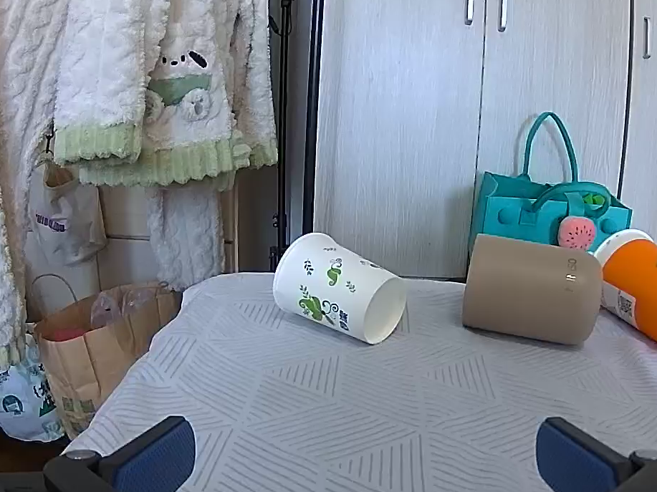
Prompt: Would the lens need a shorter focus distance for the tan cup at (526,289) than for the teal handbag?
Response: yes

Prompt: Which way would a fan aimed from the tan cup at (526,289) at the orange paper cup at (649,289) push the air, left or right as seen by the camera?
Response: right

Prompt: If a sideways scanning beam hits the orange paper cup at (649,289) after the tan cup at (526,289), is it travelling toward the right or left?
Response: right

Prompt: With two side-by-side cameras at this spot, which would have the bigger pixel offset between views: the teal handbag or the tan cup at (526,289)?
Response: the tan cup

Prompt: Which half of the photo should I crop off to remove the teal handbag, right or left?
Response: right

